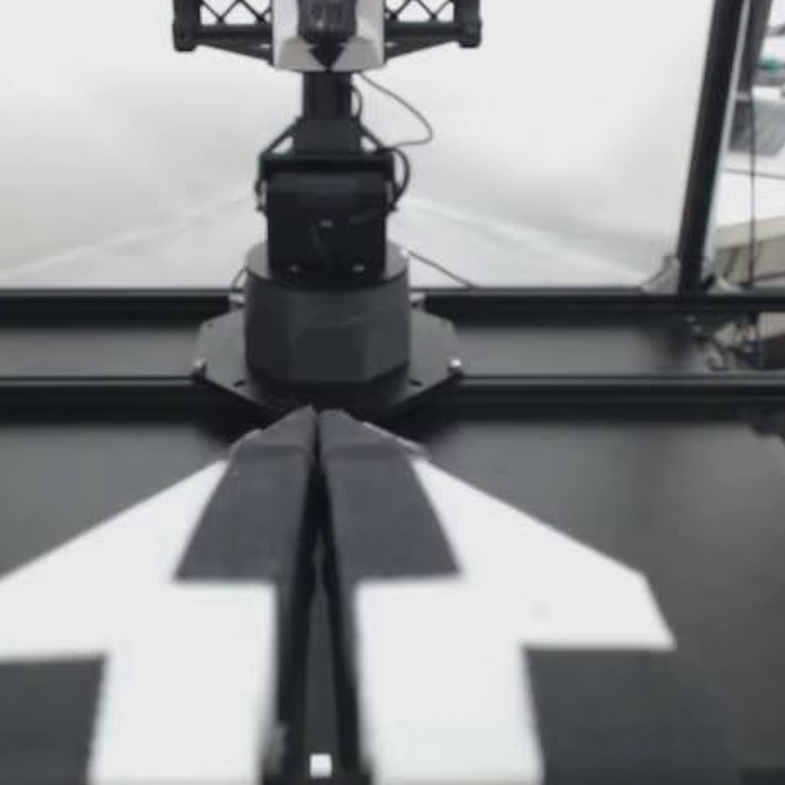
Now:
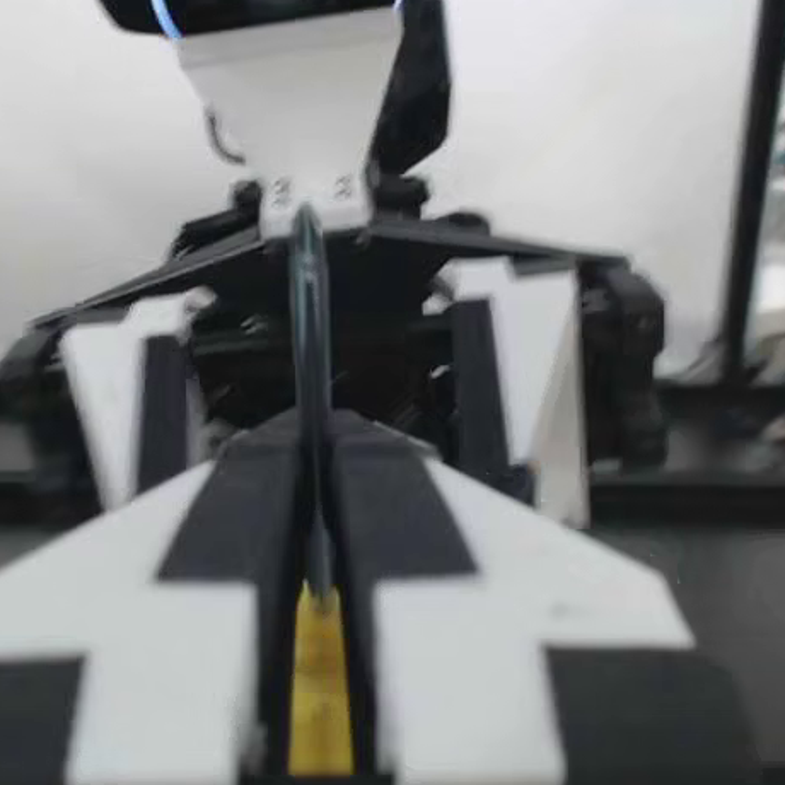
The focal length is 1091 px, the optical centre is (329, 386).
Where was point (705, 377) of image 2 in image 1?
[665, 287]
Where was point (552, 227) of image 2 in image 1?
[530, 150]
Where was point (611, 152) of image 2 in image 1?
[584, 82]
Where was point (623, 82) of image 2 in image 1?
[595, 18]
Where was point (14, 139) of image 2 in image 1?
[40, 72]
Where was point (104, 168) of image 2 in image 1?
[123, 98]
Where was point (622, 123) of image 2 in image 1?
[593, 56]
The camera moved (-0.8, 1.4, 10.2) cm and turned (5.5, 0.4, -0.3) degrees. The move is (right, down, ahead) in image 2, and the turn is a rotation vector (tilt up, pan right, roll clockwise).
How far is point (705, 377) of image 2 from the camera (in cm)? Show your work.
Same point in image 1: (665, 287)
Lens distortion: small
Without the rotation = (665, 287) rotated by (-5.5, -0.4, 0.3) degrees = (656, 394)
Disparity in x = 656 - 705 = -49 px
Pixels from centre = 656 - 329 = 327 px
Depth = (focal length × move right - pixels from centre × move ahead) / disparity = (1091 × (-0.8) - 327 × 10.2) / (-49) = (-872.8 - 3335.4) / (-49) = -4208.2 / (-49) = 85.9 cm
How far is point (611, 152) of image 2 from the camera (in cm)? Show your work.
Same point in image 1: (584, 82)
Lens distortion: small
Without the rotation = (584, 82) rotated by (-5.5, -0.4, 0.3) degrees = (572, 194)
Disparity in y = 194 - 152 = 42 px
Pixels from centre = 194 - 386 = -192 px
Depth = (focal length × move down - pixels from centre × move ahead) / disparity = (1091 × 1.4 - (-192) × 10.2) / 42 = (1527.4 - (-1958.4)) / 42 = 3485.8 / 42 = 83.0 cm
